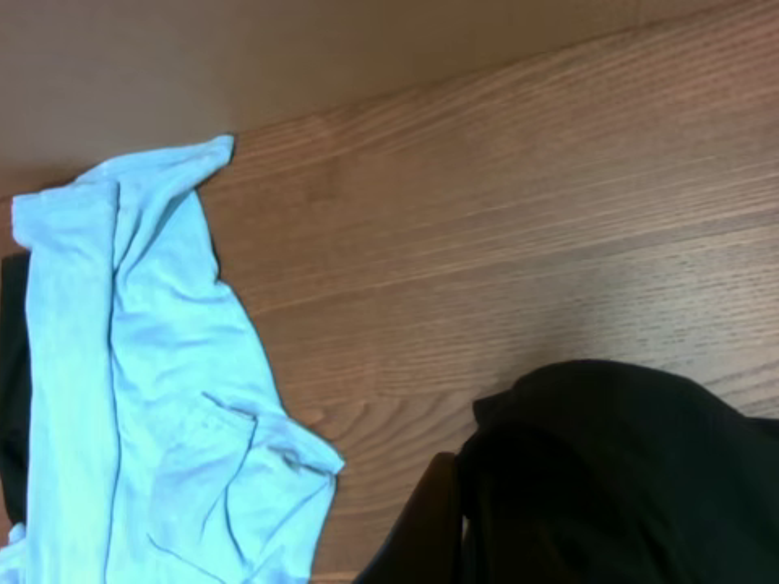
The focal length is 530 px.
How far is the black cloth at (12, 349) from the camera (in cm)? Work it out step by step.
Physical size ~ 23.9 cm
Edge pixels: (7, 513), (16, 255)
Apparent size = sqrt((16 - 7)**2 + (513 - 255)**2) = 258 px
Depth = focal length * physical size / apparent size = 530 * 23.9 / 258 = 49.1 cm
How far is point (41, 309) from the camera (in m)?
0.481
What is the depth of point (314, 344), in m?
0.432
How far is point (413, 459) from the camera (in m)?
0.397
